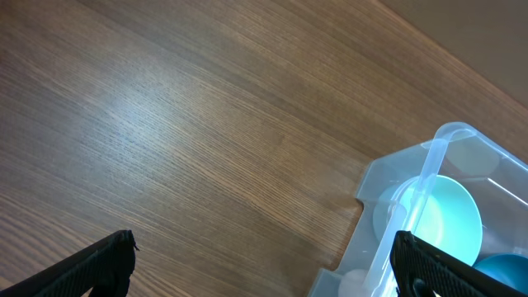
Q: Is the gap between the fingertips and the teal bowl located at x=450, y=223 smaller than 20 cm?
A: Nope.
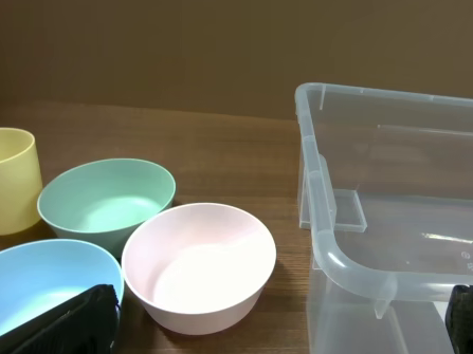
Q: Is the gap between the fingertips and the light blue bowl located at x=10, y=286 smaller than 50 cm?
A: Yep.
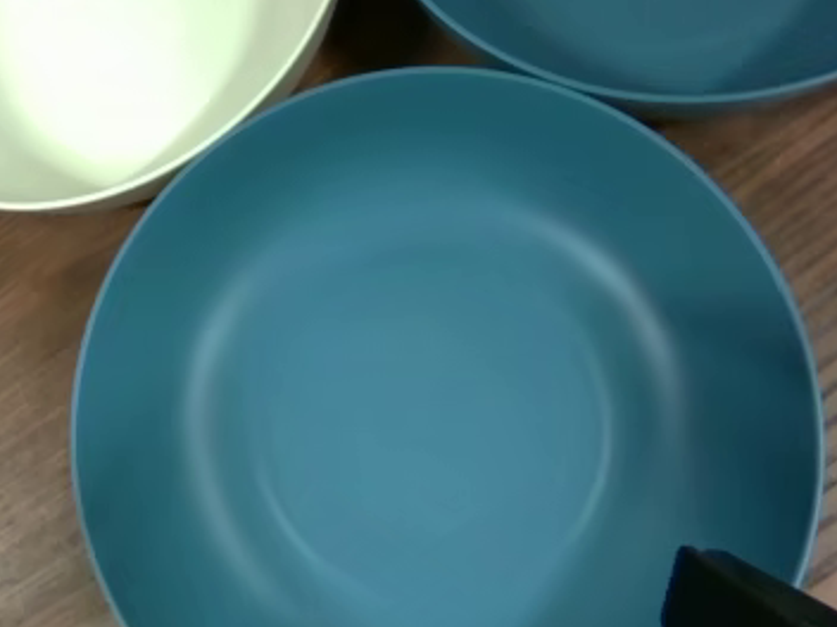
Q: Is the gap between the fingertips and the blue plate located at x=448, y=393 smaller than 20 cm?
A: Yep.
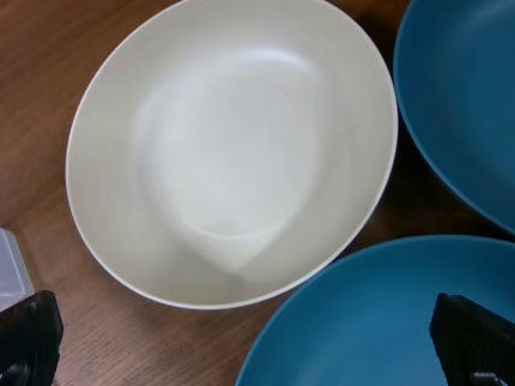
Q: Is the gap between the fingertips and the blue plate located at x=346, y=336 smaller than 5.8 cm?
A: Nope.
